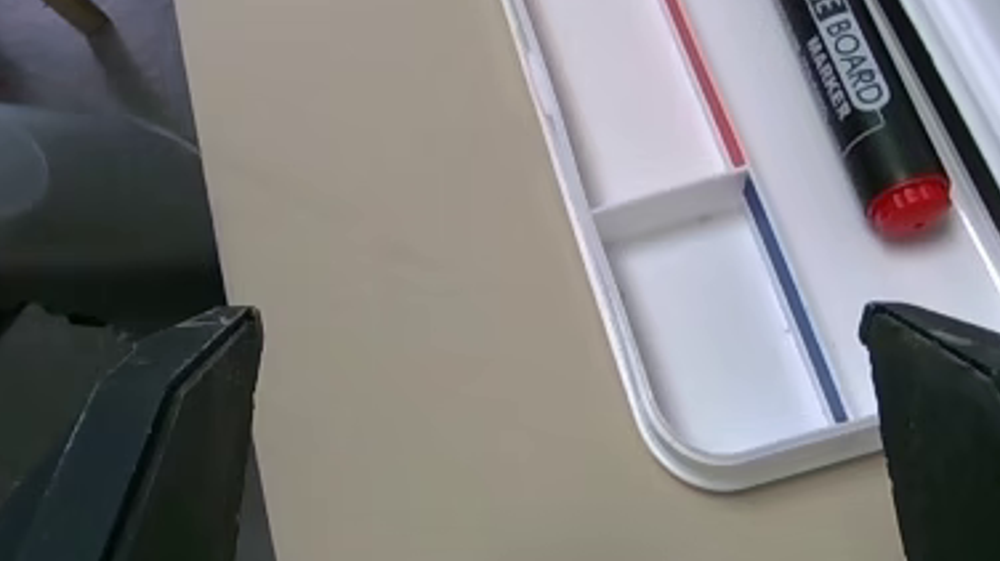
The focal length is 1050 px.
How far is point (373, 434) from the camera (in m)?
0.23
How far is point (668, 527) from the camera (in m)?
0.21
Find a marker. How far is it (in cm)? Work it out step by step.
Location: (886, 150)
Edge pixels: (794, 39), (866, 5)
Apparent size = √((866 - 794)² + (39 - 5)²) = 80 px
True size ≈ 1.7 cm
Distance = focal length × true size / apparent size = 1050 × 1.7 / 80 = 22.3 cm
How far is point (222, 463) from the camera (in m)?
0.11
